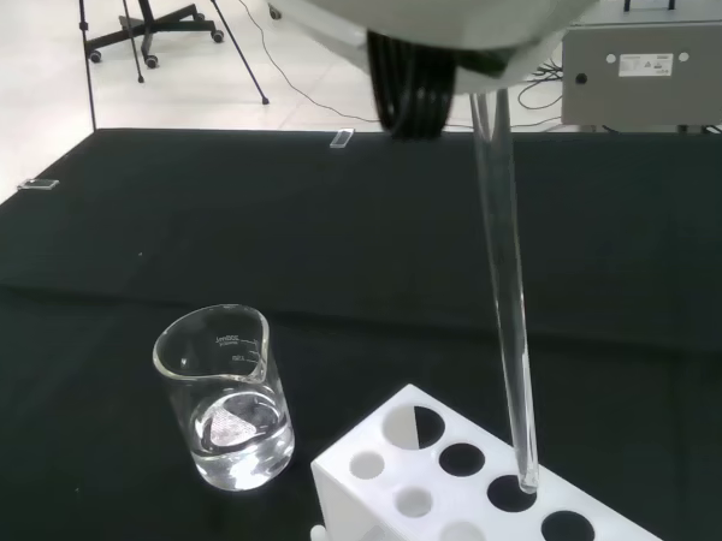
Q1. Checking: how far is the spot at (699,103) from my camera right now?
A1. 210.1 cm

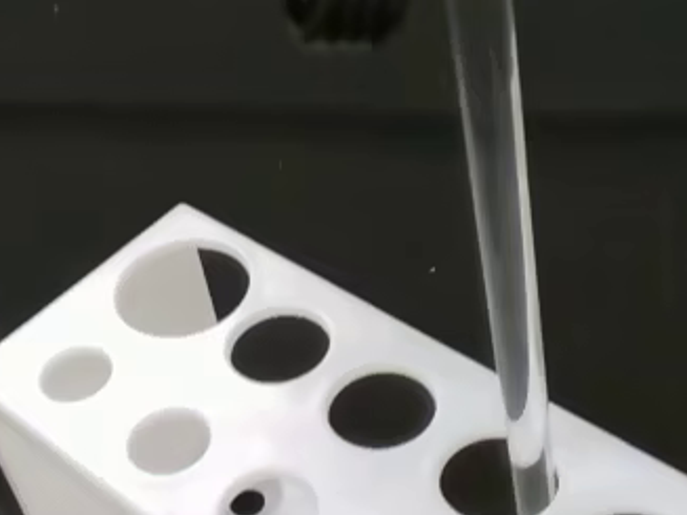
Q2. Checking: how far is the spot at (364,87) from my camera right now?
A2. 49.0 cm

